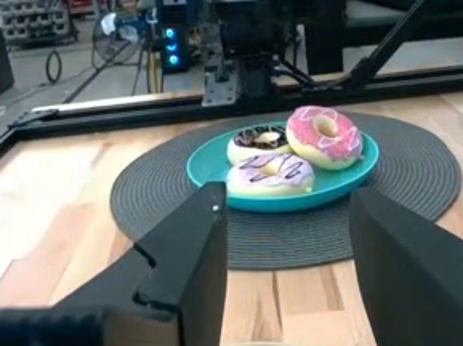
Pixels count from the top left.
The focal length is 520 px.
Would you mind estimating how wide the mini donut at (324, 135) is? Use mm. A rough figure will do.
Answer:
around 65 millimeters
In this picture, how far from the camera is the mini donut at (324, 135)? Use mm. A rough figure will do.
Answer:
around 462 millimeters
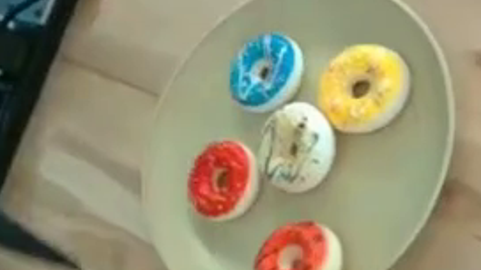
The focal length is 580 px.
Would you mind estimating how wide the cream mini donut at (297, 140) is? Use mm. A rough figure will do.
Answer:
around 42 millimeters
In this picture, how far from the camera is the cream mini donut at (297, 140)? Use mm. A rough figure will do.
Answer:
around 316 millimeters
